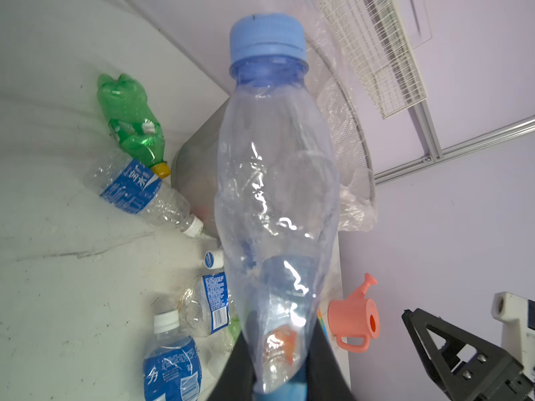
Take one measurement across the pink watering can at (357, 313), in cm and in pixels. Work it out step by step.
Actual size ≈ 14.1 cm
Edge pixels: (328, 315), (377, 312)
Size in pixels = √((377 - 328)² + (315 - 312)²) = 49 px
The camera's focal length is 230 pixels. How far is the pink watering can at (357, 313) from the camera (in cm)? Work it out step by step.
Distance from the camera = focal length × actual size / size in pixels = 230 × 14.1 / 49 = 66.2 cm
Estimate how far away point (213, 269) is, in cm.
41.4
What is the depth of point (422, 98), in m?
0.42
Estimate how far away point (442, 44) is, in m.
0.51
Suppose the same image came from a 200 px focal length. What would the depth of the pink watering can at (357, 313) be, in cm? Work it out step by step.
Distance from the camera = focal length × actual size / size in pixels = 200 × 14.1 / 49 = 57.6 cm
